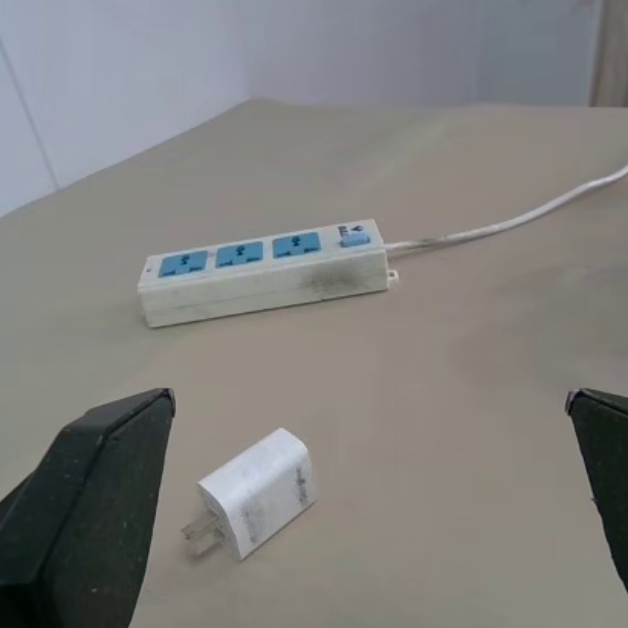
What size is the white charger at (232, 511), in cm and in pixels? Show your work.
Real span ≈ 6.0 cm
Endpoints: (189, 542), (310, 458)
Span in the image = √((310 - 189)² + (542 - 458)²) = 147 px
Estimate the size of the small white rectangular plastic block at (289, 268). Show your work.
Real span ≈ 16.3 cm
Endpoints: (140, 293), (386, 253)
Span in the image = √((386 - 140)² + (293 - 253)²) = 249 px
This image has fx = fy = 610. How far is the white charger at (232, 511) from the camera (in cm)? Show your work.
Depth = focal length · real span / span in the image = 610 · 6.0 / 147 = 24.9 cm
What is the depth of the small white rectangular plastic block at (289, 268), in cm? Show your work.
Depth = focal length · real span / span in the image = 610 · 16.3 / 249 = 39.9 cm
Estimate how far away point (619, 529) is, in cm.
8.8
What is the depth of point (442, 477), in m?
0.270
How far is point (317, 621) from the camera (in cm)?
22.2
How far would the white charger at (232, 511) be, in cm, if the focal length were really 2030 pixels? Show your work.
Depth = focal length · real span / span in the image = 2030 · 6.0 / 147 = 82.9 cm
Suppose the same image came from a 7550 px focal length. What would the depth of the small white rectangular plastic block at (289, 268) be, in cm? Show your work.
Depth = focal length · real span / span in the image = 7550 · 16.3 / 249 = 494.2 cm
